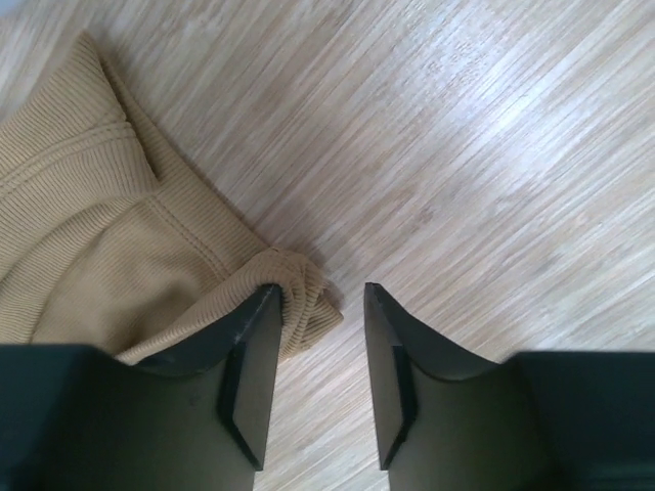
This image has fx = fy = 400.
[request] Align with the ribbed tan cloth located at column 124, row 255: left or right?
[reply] left
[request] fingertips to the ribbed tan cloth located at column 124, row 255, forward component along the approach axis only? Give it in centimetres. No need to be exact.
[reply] 2 cm
